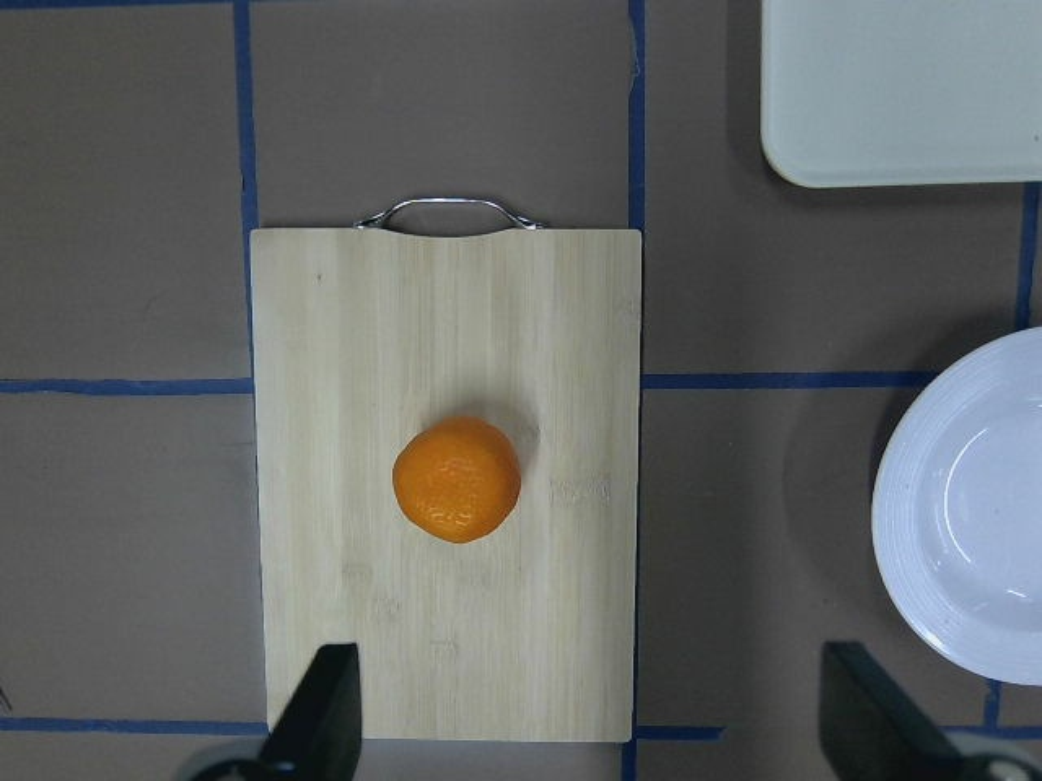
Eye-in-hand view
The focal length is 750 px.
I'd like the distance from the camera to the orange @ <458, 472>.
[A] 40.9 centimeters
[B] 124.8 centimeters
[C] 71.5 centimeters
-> [A] 40.9 centimeters
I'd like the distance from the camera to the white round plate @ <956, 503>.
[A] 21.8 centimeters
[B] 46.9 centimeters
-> [B] 46.9 centimeters
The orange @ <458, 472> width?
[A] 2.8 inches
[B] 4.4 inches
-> [A] 2.8 inches
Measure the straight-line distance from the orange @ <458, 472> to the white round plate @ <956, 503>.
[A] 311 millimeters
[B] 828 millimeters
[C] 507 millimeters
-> [A] 311 millimeters
